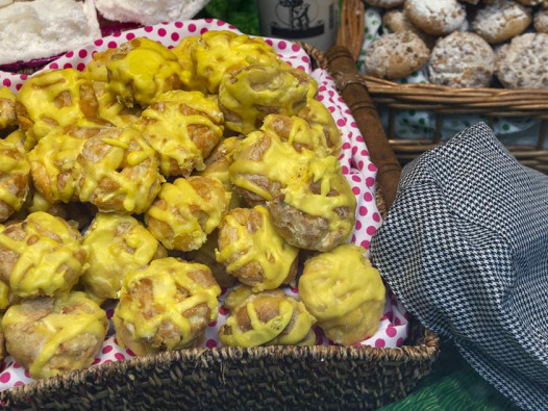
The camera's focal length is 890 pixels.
How much is the width of the yellow glazed pastry at [54, 334], in millimetres?
51 mm
Distance of the bottle label from the lens, in millimetres?
713 mm
How far is the bottle label at [297, 2] away from the yellow glazed pastry at [54, 334], in millimetres?
360 mm
